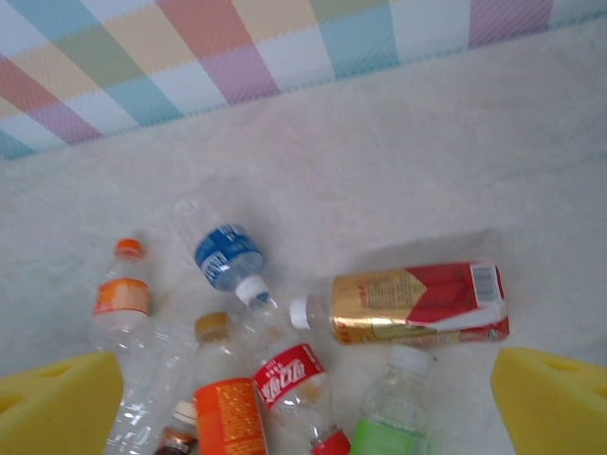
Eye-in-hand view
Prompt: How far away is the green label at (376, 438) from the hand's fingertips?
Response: Roughly 8.9 in.

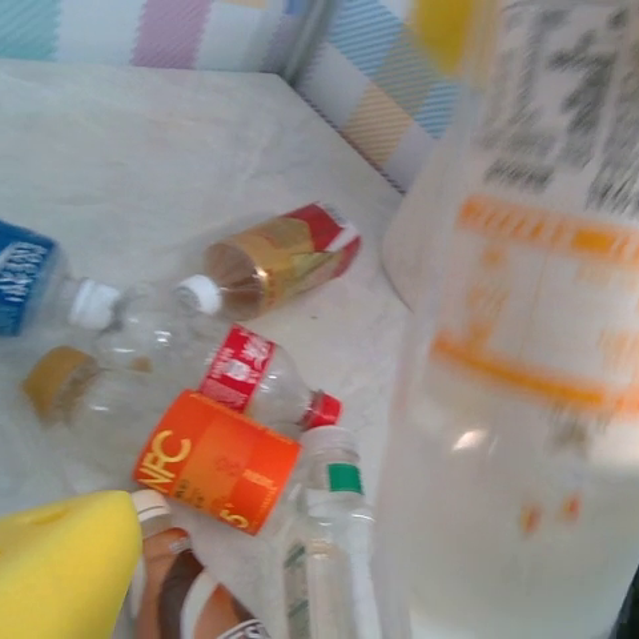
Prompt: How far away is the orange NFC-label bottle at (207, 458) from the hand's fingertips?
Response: Roughly 8.4 in.

